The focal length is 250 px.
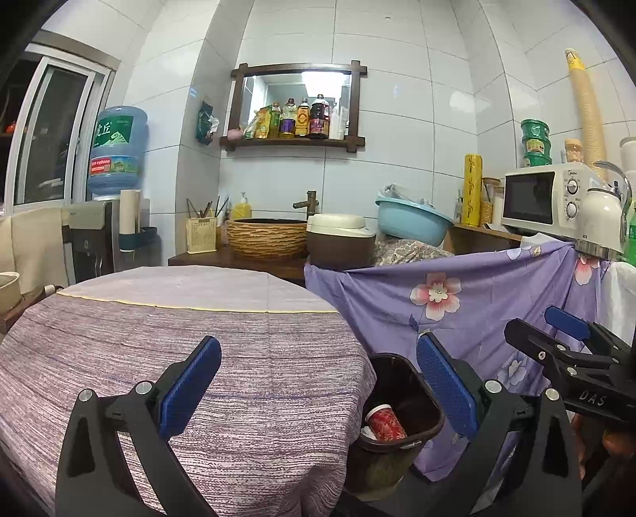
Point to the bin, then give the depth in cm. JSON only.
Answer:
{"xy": [398, 366], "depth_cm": 60.4}

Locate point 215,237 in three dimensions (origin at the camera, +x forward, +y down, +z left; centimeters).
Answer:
(102.6, -13.3, 46.6)

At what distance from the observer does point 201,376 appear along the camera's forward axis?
0.086m

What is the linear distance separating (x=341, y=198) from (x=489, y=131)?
3.082 ft

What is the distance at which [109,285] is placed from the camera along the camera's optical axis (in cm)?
48.0

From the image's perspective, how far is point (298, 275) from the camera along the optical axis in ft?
2.708

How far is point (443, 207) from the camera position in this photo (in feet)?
3.908

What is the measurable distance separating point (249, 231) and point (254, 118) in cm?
68.4

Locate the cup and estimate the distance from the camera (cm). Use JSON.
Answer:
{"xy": [386, 424], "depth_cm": 53.0}

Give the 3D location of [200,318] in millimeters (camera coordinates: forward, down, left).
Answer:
(421, 99, 226)

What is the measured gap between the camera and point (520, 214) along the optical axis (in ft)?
2.246

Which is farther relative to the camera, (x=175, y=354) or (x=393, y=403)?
(x=393, y=403)

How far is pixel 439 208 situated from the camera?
1194 mm

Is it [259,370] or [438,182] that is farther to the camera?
[438,182]

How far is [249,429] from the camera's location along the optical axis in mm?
201

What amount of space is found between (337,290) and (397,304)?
204mm

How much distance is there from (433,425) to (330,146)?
1.222 metres

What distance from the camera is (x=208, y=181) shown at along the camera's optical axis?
3.651ft

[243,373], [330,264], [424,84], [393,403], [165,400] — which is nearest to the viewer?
[165,400]
